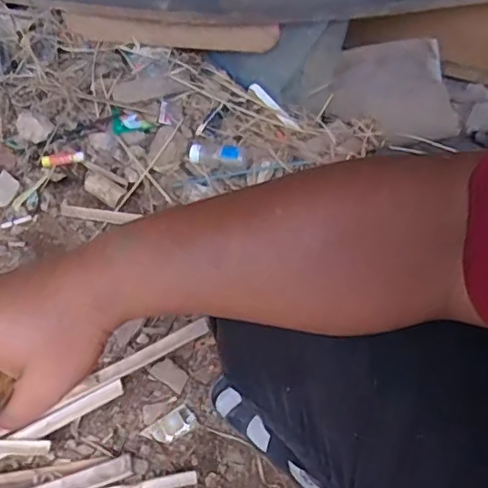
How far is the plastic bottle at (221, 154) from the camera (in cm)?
92.5
